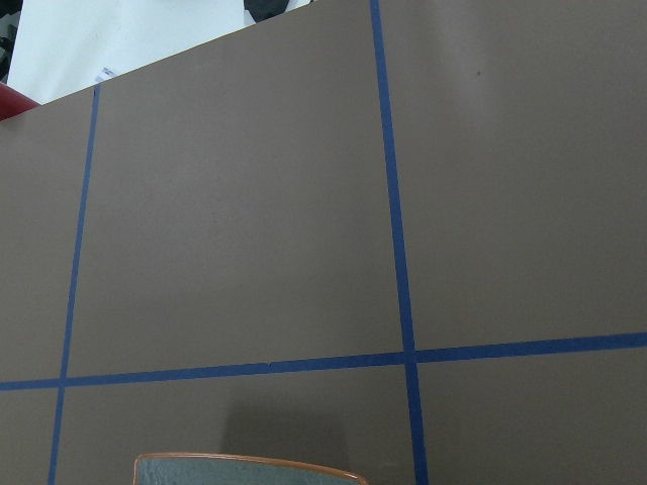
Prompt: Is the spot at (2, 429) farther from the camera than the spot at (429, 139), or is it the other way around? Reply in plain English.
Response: Checking the spot at (2, 429) against the spot at (429, 139), the farther from the camera turns out to be the spot at (2, 429).

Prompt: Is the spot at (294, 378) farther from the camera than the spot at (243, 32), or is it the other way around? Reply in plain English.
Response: Checking the spot at (294, 378) against the spot at (243, 32), the farther from the camera turns out to be the spot at (243, 32).

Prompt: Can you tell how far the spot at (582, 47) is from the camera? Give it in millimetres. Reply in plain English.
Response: The estimated depth of the spot at (582, 47) from the camera is 400 mm.

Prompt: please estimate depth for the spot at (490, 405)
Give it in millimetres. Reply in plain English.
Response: From where the picture was taken, the spot at (490, 405) is about 357 mm away.

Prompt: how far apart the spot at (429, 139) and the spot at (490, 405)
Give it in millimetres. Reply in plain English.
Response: A string stretched from the spot at (429, 139) to the spot at (490, 405) would measure 235 mm.

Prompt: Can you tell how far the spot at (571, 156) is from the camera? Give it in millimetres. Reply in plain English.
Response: The estimated depth of the spot at (571, 156) from the camera is 381 mm.

